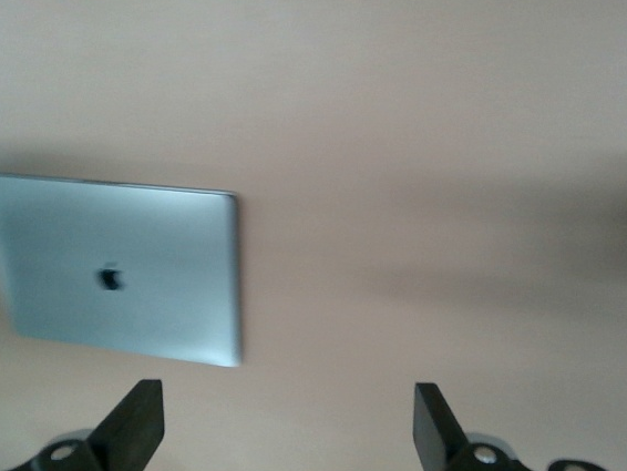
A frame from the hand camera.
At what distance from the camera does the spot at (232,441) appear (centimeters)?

The depth is 55.4 centimeters.

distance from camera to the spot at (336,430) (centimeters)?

Roughly 52.0 centimeters from the viewpoint.

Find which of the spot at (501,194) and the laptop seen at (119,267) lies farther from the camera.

That would be the laptop seen at (119,267).

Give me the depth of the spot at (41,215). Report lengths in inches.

The camera is 19.4 inches from the spot at (41,215).

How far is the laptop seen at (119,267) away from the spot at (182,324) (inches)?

My estimate is 3.8 inches.

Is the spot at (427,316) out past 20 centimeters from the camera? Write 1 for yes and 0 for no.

1

